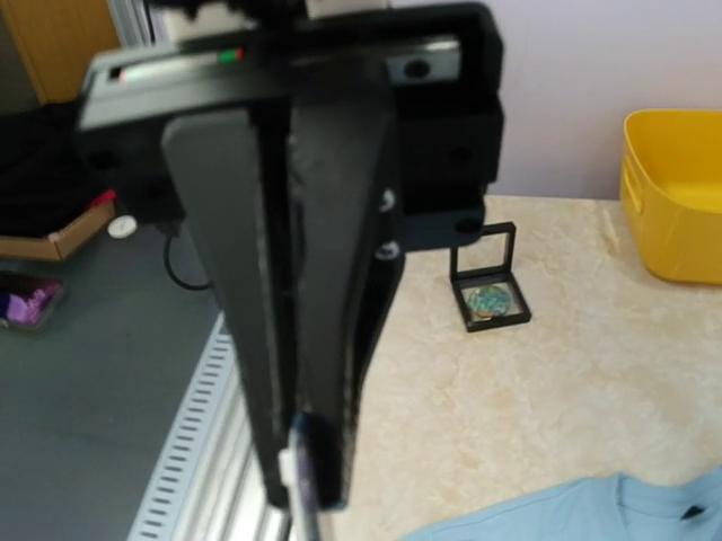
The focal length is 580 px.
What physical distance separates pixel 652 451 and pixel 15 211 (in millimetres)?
771

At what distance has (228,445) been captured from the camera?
50.9 cm

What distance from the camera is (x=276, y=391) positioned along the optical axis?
9.7cm

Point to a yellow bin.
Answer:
[677, 192]

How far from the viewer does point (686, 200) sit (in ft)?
2.307

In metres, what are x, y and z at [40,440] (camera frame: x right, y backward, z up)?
(-0.319, -0.526, -0.171)

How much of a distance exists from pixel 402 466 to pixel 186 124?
427mm

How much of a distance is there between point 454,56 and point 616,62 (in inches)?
24.98

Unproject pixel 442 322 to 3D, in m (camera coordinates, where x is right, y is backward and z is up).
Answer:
(0.091, -0.595, -0.054)

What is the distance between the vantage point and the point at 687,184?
0.710 meters

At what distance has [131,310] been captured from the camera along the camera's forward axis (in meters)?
0.647

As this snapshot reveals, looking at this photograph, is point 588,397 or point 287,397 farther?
point 588,397

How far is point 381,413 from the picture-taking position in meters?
0.522

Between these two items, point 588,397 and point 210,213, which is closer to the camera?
point 210,213

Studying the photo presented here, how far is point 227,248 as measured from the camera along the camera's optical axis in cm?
10.2

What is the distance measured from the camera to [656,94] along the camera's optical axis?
659 millimetres

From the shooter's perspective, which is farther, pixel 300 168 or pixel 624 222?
pixel 624 222

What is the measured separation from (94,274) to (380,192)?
0.685 metres

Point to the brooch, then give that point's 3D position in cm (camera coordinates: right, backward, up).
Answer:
[300,479], at (-0.8, -8.6, -3.2)
